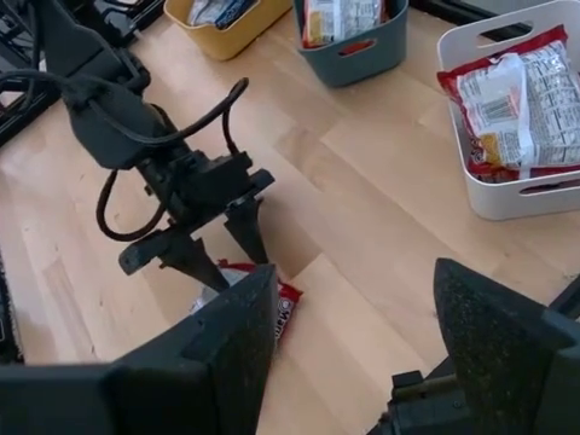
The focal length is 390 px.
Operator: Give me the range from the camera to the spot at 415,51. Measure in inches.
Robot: That's 20.1 inches.
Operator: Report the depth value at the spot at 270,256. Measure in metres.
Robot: 0.455 metres.
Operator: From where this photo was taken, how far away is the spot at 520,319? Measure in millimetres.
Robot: Its depth is about 65 millimetres.
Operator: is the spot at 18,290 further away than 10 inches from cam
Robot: yes
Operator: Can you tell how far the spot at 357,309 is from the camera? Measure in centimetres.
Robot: 38.6 centimetres, roughly.
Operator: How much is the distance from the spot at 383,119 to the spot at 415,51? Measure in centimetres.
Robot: approx 11.5 centimetres
